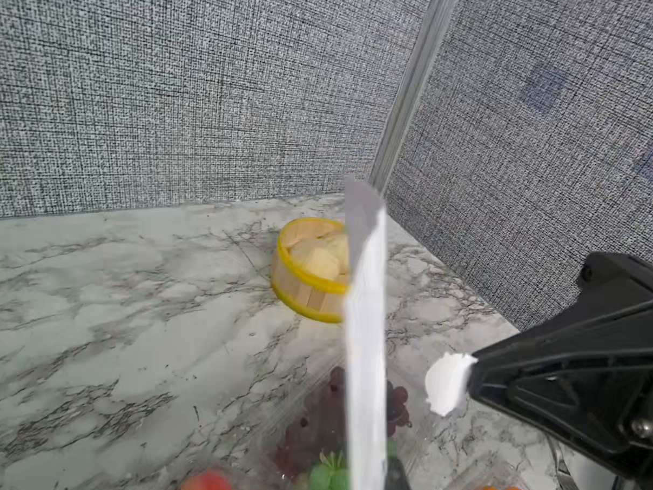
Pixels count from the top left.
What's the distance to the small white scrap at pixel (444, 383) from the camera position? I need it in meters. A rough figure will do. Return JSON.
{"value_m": 0.13}
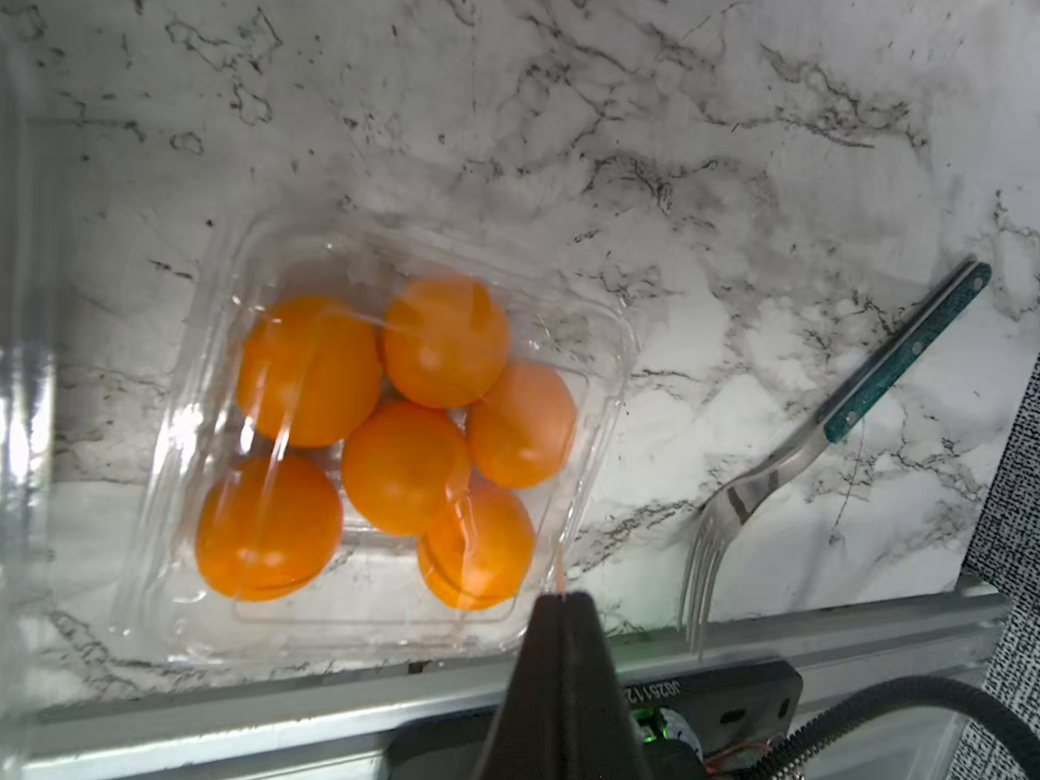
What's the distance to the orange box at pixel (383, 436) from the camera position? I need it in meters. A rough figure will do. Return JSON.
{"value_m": 0.14}
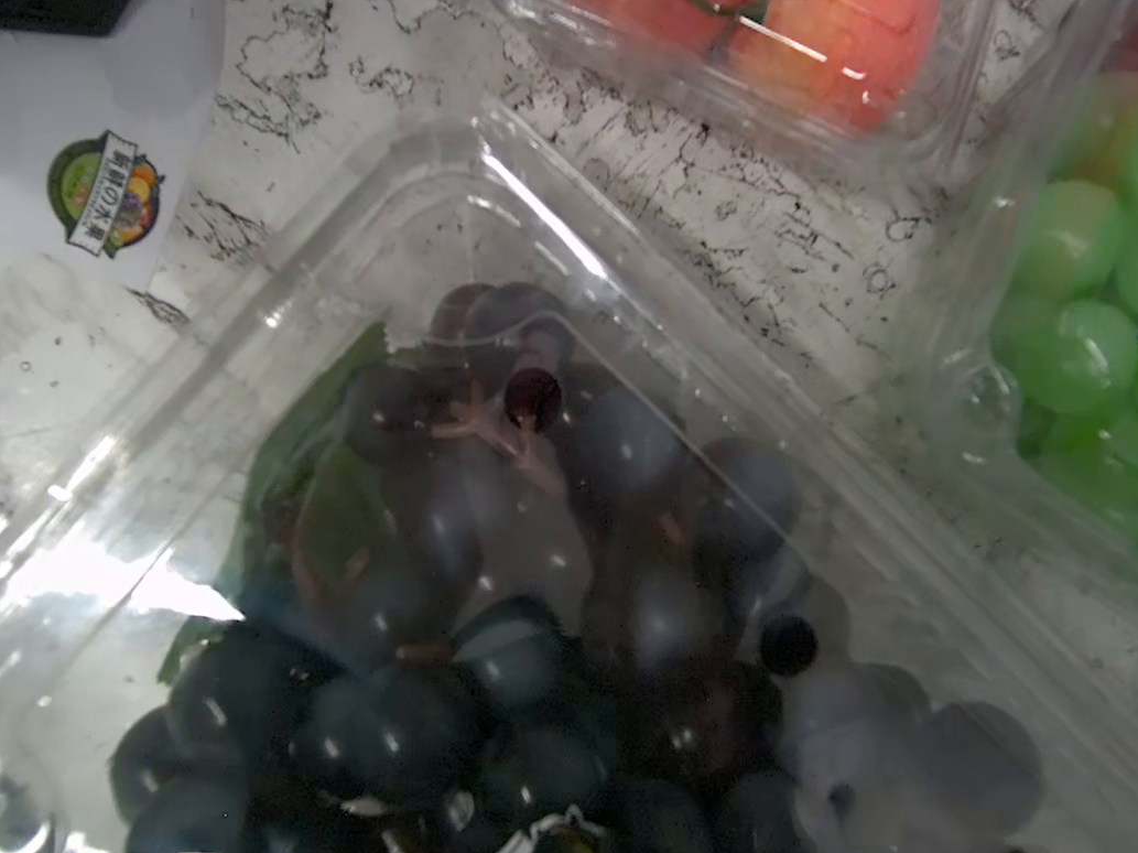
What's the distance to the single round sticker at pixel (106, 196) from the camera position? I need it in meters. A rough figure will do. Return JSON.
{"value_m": 0.16}
